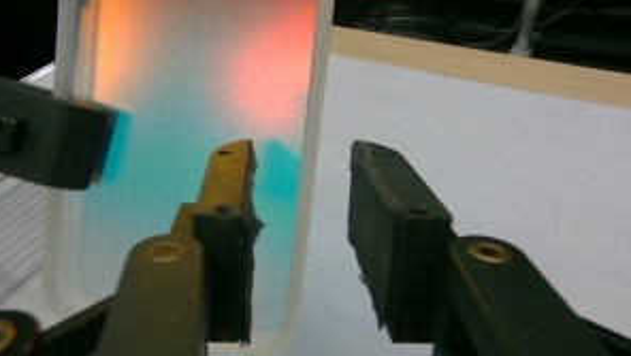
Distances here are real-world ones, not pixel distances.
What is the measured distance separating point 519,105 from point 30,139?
364mm

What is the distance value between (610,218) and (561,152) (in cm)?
6.1

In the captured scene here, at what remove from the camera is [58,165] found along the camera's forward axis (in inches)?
4.36

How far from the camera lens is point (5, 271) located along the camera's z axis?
280 mm

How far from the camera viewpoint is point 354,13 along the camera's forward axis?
1.884 m

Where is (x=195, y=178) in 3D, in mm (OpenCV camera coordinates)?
(-30, 0, 113)

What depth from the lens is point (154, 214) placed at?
0.376 ft

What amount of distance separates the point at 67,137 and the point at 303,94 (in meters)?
0.061

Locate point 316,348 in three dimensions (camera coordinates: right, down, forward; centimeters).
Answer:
(0.0, 8.6, 24.2)

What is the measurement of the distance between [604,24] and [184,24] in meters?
2.124

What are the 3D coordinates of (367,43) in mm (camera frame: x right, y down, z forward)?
(57, -149, 516)

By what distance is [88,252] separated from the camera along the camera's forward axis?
11.7 cm

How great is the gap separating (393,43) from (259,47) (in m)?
0.440

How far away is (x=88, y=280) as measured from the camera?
0.388 feet

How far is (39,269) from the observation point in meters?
0.281

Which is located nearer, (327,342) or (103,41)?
(103,41)

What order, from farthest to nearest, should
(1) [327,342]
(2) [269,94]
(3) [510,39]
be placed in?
(3) [510,39], (1) [327,342], (2) [269,94]

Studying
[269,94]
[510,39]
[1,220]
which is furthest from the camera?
[510,39]

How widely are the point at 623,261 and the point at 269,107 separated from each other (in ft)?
0.830

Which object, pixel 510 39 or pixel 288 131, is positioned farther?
pixel 510 39

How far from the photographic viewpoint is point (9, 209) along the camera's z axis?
0.321m

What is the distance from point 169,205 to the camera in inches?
4.48

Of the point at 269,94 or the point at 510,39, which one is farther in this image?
the point at 510,39
